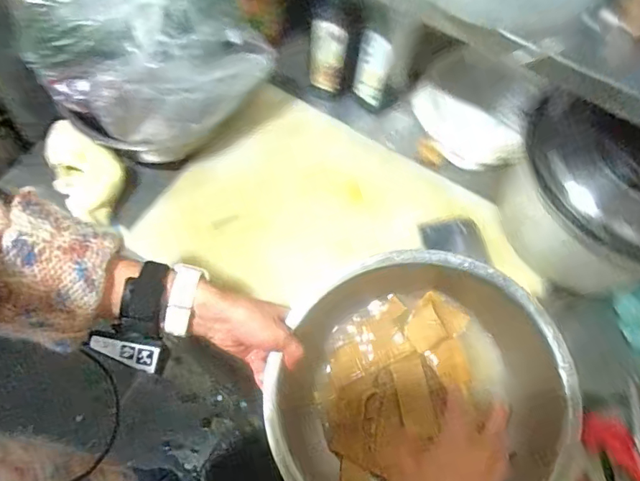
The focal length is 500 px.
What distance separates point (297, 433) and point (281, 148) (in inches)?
19.89

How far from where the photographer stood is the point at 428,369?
20.56 inches

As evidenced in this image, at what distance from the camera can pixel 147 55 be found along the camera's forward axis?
721 mm

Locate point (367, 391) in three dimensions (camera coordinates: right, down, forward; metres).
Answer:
(0.051, 0.165, 0.526)

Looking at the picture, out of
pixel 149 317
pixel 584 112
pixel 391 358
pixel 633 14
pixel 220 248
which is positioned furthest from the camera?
pixel 220 248

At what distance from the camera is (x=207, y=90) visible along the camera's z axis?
0.752m

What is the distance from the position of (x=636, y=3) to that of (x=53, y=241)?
0.658m

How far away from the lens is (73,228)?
1.402 feet

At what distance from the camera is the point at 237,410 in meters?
1.349

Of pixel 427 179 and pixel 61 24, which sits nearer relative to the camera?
pixel 61 24

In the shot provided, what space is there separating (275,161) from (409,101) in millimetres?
263

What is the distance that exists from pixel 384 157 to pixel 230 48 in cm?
30.6

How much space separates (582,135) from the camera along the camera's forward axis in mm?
698

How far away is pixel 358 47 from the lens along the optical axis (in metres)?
0.834

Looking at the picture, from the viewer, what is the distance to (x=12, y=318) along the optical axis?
1.290 ft

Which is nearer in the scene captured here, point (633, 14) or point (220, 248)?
point (633, 14)

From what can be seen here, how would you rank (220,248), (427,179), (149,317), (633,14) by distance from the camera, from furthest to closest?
(427,179) → (220,248) → (633,14) → (149,317)

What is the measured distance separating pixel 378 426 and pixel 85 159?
59.7cm

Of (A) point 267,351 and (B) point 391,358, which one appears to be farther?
(B) point 391,358

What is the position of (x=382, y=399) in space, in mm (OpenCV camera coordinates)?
(67, 174, 524)

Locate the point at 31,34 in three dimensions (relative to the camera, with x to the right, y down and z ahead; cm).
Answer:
(-40.5, -28.4, 71.7)

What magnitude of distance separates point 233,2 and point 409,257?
55.3 cm

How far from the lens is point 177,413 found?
1335 millimetres
